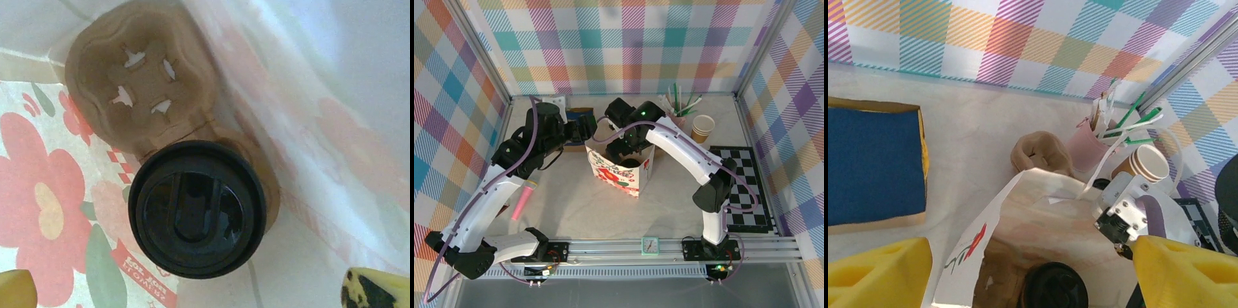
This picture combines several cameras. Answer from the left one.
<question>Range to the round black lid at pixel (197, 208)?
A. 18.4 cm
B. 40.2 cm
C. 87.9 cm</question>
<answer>A</answer>
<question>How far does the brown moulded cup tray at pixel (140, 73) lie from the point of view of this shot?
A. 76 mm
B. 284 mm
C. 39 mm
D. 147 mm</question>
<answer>B</answer>
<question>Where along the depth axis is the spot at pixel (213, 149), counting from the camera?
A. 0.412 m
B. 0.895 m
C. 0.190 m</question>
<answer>C</answer>
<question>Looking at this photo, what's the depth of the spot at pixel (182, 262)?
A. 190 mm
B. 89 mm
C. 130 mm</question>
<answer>A</answer>
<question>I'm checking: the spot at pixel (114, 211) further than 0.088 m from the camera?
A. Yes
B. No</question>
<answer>A</answer>
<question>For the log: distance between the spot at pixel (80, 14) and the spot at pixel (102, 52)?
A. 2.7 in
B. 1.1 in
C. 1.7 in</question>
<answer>C</answer>
